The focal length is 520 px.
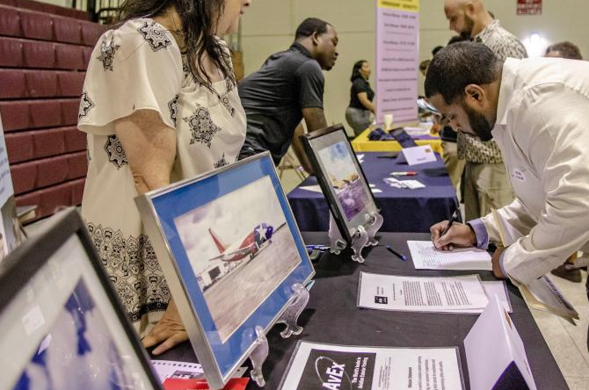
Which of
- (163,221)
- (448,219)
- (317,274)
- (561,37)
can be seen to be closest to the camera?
(163,221)

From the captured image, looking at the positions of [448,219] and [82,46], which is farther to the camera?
[82,46]

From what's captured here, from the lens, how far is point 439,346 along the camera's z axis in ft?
2.97

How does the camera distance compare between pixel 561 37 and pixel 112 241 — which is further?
pixel 561 37

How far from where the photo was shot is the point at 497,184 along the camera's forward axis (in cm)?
277

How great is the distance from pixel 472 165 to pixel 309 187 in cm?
110

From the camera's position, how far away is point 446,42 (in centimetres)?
874

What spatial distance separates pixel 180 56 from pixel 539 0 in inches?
352

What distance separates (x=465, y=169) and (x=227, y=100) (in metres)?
2.19

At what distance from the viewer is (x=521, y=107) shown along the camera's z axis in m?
1.08

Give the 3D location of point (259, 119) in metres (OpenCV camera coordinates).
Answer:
(-0.17, -0.37, 2.54)

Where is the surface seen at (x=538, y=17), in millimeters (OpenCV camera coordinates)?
(4054, -2960, 8384)

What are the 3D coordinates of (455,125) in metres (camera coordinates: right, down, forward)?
(0.42, -0.18, 1.32)

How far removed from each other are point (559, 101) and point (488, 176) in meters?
1.83

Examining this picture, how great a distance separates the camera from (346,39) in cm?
903

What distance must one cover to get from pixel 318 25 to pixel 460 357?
2.22 meters

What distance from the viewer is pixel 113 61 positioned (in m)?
0.99

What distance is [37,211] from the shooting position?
423 cm

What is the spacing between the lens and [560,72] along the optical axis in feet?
3.47

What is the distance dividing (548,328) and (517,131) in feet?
5.75

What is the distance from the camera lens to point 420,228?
2.13m

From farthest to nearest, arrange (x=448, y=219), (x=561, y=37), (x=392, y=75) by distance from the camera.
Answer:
1. (x=561, y=37)
2. (x=392, y=75)
3. (x=448, y=219)

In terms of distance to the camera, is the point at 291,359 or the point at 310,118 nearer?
the point at 291,359
